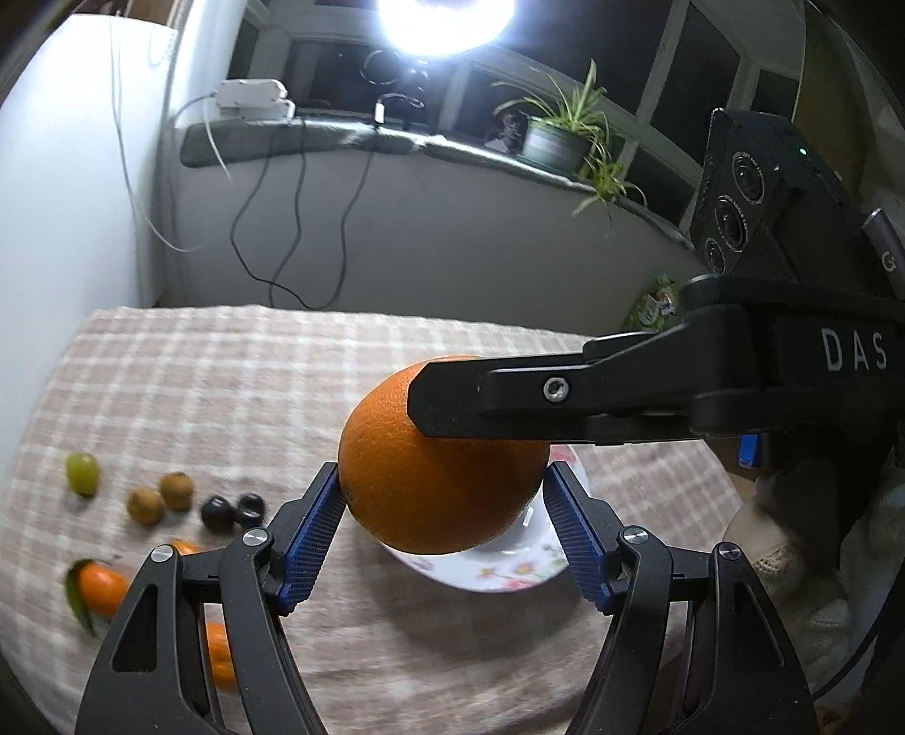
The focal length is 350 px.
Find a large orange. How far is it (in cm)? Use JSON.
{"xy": [430, 486], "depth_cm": 8.6}
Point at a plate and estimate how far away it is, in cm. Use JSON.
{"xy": [498, 571], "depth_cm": 18.9}
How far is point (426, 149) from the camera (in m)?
0.510
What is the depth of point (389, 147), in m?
0.489
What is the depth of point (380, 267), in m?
0.652
